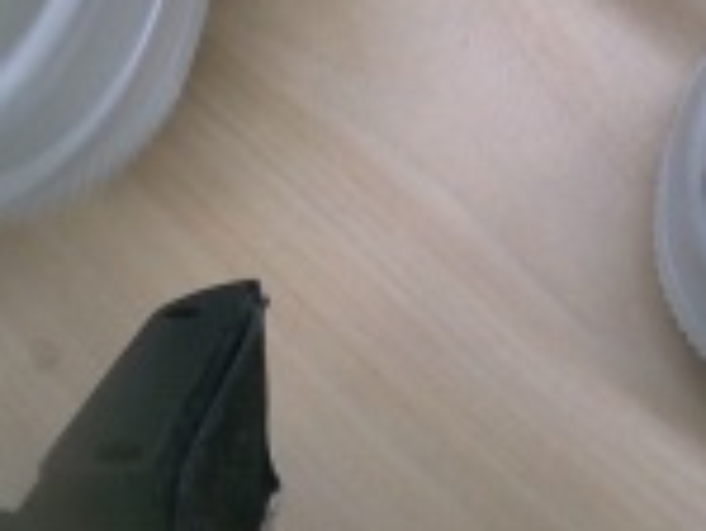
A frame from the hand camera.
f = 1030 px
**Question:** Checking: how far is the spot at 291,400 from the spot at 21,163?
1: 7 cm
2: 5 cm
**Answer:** 1

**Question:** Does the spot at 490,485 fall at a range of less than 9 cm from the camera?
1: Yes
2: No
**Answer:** 2

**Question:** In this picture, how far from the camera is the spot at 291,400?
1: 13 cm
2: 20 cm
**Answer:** 2

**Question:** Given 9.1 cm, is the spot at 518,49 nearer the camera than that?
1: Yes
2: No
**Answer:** 2

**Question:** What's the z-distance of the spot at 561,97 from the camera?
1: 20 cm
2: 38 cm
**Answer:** 1

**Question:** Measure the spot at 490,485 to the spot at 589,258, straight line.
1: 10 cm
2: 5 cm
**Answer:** 2

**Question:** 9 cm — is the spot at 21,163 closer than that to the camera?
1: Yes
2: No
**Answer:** 2

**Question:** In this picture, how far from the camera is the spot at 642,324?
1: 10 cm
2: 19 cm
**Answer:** 2

